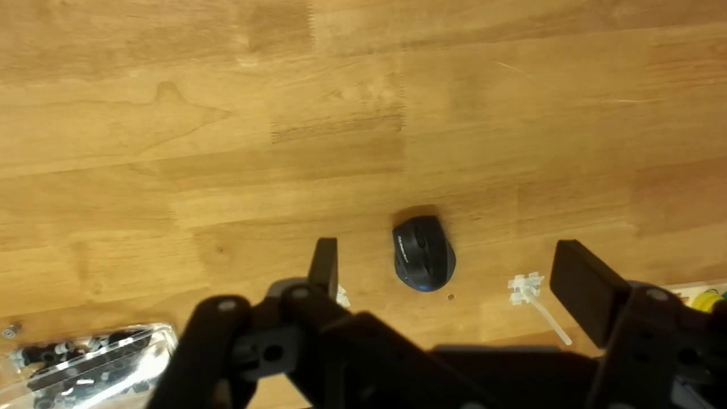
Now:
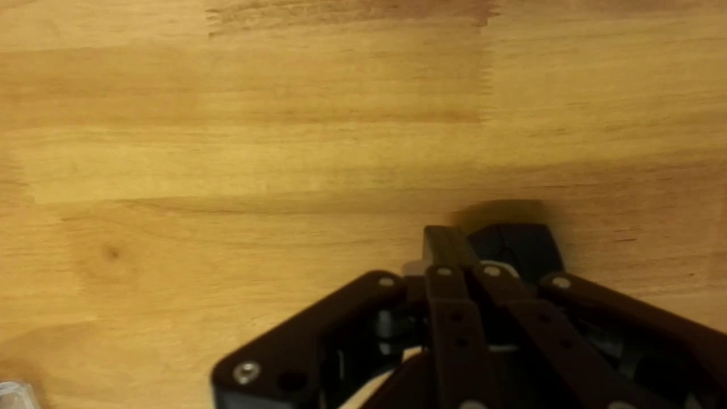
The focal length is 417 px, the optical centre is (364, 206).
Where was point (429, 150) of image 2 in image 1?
[379, 186]
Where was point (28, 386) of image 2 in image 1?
[171, 326]
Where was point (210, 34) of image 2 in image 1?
[272, 142]
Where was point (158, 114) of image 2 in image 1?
[246, 180]
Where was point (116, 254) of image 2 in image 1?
[222, 250]
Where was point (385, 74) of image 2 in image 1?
[356, 154]
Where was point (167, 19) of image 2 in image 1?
[251, 137]
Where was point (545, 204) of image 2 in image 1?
[436, 206]
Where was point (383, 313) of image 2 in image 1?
on the gripper
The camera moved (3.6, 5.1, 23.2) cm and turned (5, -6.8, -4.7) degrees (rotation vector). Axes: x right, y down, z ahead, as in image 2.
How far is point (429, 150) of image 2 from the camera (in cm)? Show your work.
In image 1: (379, 186)
Lens distortion: small
Without the rotation = (379, 186) rotated by (-5, 6.8, 4.7) degrees = (429, 226)
Parallax in y = 226 - 150 = 76 px
Pixels from centre = 226 - 206 = 20 px
Depth = (focal length * move down - pixels from centre * move ahead) / parallax = (417 * 5.1 - 20 * 23.2) / 76 = (2126.7 - 464) / 76 = 1662.7 / 76 = 21.9 cm
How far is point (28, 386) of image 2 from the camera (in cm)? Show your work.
In image 1: (171, 326)
Lens distortion: small
Without the rotation = (171, 326) rotated by (-5, 6.8, 4.7) degrees = (214, 346)
Parallax in x = 214 - 28 = 186 px
Pixels from centre = 214 - 364 = -150 px
Depth = (focal length * move right - pixels from centre * move ahead) / parallax = (417 * 3.6 - (-150) * 23.2) / 186 = (1501.2 - (-3480)) / 186 = 4981.2 / 186 = 26.8 cm
